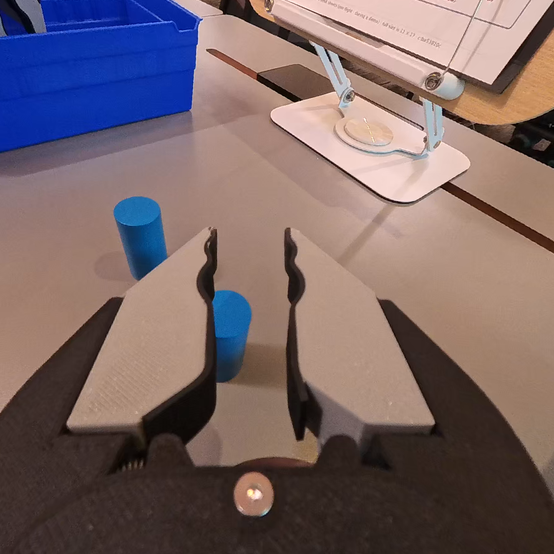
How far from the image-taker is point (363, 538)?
0.05 meters

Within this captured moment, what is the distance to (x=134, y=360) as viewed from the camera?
0.242 feet

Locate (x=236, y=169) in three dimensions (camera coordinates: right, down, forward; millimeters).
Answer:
(-47, -118, 358)

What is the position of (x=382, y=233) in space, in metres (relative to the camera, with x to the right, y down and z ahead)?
(0.098, -0.043, 0.330)

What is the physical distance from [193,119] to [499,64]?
316 millimetres

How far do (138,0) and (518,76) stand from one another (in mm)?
458

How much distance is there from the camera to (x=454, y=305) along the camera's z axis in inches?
11.34

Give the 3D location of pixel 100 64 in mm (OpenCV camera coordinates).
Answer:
(-177, -211, 311)

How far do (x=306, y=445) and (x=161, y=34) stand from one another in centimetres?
39.4

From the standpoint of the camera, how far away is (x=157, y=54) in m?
0.34

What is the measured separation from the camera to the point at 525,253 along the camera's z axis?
1.125ft

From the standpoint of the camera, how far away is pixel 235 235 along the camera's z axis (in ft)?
0.98

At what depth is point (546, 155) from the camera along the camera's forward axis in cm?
176.1

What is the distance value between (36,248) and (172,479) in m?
0.27

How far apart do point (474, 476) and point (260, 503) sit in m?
0.04

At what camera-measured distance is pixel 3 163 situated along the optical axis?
0.31m

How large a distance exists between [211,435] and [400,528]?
0.547ft

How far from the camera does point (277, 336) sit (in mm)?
242
